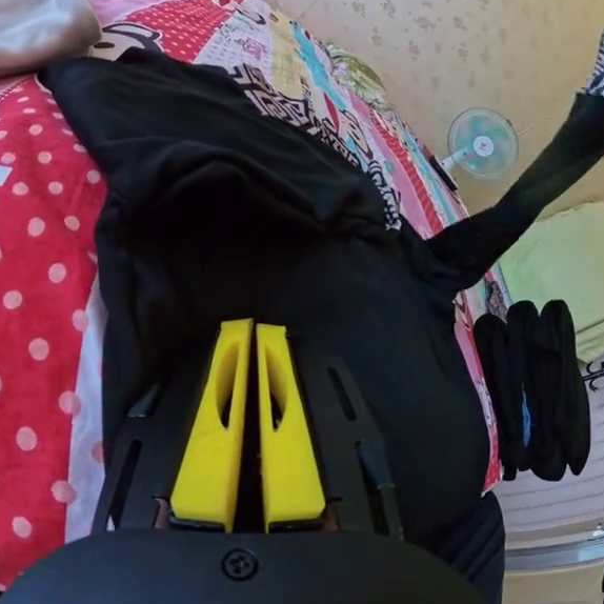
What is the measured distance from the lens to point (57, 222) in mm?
101

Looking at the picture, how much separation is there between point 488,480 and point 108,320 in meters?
0.618

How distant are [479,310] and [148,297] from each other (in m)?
0.849

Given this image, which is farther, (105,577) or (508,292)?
(508,292)

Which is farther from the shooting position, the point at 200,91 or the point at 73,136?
the point at 200,91

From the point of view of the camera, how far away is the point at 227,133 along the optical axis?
8.38 inches

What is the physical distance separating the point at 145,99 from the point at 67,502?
0.787ft

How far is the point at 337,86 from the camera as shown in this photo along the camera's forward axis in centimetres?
81.4

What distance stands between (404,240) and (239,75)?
30.9 cm

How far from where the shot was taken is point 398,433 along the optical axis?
9.13 inches

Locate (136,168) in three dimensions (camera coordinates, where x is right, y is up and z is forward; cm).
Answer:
(-7.2, 6.3, 11.4)

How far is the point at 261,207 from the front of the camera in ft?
0.594

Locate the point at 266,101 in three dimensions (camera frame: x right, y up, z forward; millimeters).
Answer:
(-32, 230, 299)

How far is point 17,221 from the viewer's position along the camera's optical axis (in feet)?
0.283

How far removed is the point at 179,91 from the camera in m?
0.194

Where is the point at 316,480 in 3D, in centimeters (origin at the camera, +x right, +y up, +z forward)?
(0.5, -4.3, 6.5)

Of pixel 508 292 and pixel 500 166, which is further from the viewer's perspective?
pixel 508 292

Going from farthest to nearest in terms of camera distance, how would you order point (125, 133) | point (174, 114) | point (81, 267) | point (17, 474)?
point (174, 114), point (125, 133), point (81, 267), point (17, 474)

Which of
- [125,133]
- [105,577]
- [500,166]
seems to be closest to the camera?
[105,577]

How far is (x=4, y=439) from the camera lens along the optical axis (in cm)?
6.0

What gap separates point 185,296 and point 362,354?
151 mm

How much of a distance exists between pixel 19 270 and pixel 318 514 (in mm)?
133

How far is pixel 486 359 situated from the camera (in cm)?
56.9
